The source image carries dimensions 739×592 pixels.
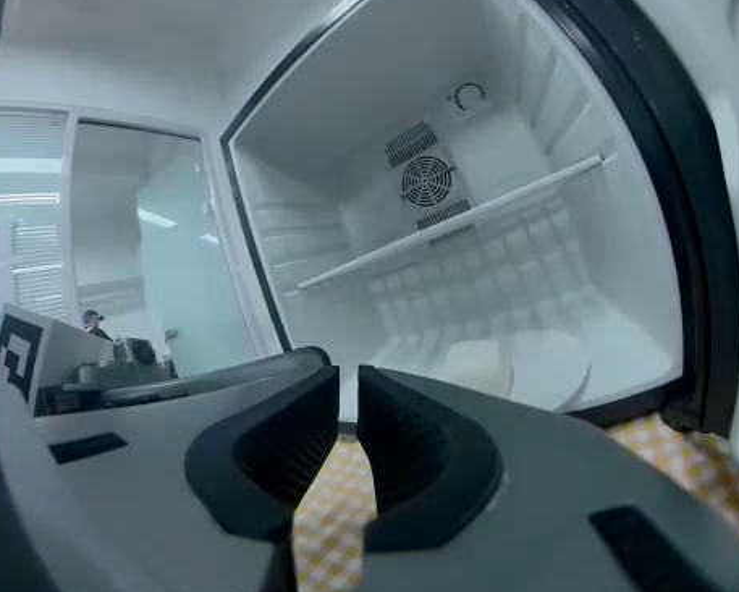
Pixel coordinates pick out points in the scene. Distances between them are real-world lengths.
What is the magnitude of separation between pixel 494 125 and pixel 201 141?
1.972 metres

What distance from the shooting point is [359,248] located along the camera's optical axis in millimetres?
451

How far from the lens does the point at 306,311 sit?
33.1cm

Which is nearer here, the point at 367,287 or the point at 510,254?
the point at 510,254

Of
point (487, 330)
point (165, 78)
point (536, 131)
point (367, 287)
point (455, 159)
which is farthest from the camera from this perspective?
point (165, 78)

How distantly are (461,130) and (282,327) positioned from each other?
15.19 inches

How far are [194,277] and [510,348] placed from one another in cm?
170.6

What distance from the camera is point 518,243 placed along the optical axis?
1.072 ft

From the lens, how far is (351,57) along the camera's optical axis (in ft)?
0.663

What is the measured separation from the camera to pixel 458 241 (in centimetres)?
37.0

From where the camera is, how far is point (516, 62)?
16.6cm

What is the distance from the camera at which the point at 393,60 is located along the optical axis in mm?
223

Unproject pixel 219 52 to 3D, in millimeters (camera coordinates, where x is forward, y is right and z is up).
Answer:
(1327, -1381, 2207)

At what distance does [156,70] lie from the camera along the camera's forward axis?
3.073 ft

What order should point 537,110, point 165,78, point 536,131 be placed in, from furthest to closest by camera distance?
point 165,78
point 536,131
point 537,110

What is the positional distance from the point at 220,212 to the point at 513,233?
66.77 inches

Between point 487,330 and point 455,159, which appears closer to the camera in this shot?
point 455,159

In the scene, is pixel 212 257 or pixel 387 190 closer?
pixel 387 190

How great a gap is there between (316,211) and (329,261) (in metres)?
0.091

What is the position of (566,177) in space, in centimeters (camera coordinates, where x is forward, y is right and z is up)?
(15.3, 15.9, 8.6)

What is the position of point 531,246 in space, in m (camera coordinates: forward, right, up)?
(0.319, 0.234, 0.063)

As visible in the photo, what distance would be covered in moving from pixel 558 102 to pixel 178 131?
6.668 ft

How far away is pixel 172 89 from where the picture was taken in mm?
1075
